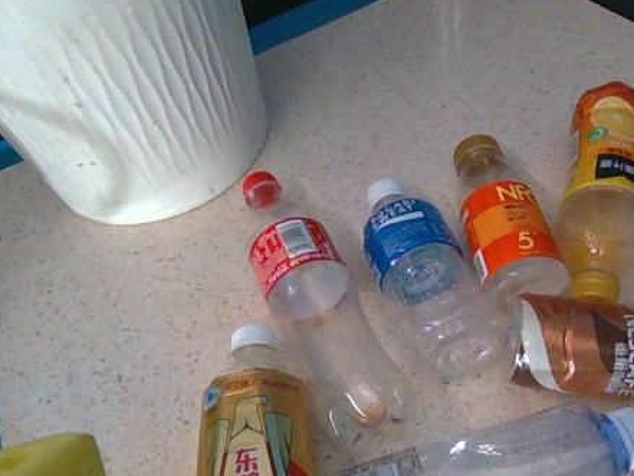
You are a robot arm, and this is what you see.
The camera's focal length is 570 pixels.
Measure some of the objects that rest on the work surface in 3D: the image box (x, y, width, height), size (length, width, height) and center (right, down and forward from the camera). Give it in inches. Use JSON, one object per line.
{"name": "clear plastic bottle", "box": [243, 171, 172, 278], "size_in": [9.5, 2.3, 2.5], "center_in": [-0.4, 1.4, 15.8]}
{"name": "clear plastic bottle", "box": [453, 135, 116, 176], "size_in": [6.4, 2.2, 2.4], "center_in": [5.2, -0.4, 16.0]}
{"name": "clear plastic bottle", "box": [364, 178, 148, 202], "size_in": [6.4, 2.2, 2.5], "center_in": [2.8, 1.1, 15.3]}

